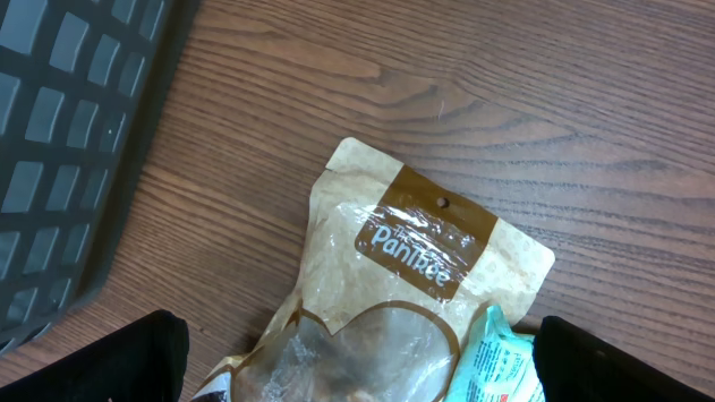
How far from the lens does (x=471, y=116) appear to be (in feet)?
0.79

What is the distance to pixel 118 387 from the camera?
73 mm

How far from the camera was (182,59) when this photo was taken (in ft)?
0.89

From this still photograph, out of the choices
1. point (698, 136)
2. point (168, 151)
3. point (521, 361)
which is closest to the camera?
point (521, 361)

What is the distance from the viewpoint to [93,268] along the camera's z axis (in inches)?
9.90

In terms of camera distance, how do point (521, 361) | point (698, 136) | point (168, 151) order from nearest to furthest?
point (521, 361) < point (698, 136) < point (168, 151)

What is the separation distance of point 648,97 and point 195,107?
0.30m

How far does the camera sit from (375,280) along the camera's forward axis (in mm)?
222

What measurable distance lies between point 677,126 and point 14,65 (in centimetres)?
34.6

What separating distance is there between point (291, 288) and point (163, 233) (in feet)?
0.34

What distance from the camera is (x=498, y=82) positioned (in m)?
0.24

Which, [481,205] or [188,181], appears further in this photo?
[188,181]

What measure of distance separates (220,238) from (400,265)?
13.2 centimetres

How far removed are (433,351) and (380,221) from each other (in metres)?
0.09

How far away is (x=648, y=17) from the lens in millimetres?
227

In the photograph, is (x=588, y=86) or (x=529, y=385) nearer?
(x=529, y=385)

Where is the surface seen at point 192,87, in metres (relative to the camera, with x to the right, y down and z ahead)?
(-0.122, -0.084, 0.270)

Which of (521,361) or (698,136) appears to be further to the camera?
(698,136)

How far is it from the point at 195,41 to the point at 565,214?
285mm

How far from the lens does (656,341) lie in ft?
0.73

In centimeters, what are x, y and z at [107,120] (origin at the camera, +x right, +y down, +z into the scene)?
(-14.6, -4.7, 21.2)

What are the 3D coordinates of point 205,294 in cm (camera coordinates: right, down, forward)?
(-11.0, 6.8, 26.5)

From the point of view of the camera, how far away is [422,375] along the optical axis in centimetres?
22.5
